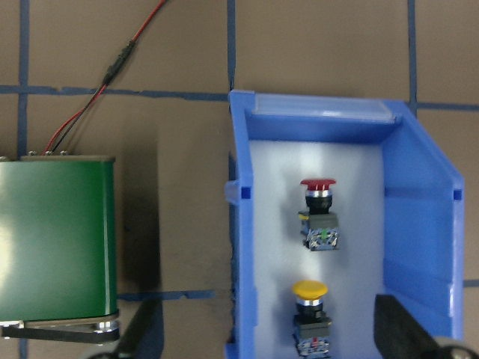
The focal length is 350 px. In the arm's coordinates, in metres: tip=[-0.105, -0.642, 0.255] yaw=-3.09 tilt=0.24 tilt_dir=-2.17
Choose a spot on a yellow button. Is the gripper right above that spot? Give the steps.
Yellow button: at (307, 289)
Where the gripper would land: (220, 246)
Gap right in the image ≈ 0.089 m
Gap up in the image ≈ -0.046 m
Image right, in the arm's axes = (cos(yaw), sin(yaw)) = (cos(-3.09), sin(-3.09)) = (-0.999, -0.052)
Image up, in the arm's axes = (-sin(yaw), cos(yaw)) = (0.052, -0.999)
Move = gap right × image right + gap up × image up = 0.089 × (-0.999, -0.052) + (-0.046) × (0.052, -0.999) = (-0.091, 0.041) m
Target = tip + move = (-0.105, -0.642) + (-0.091, 0.041) = (-0.196, -0.601) m
Length of the move = √((-0.091)² + 0.041²) = 0.100 m
Lined up (within 0.02 m)? 0.100 ≥ 0.02, so no
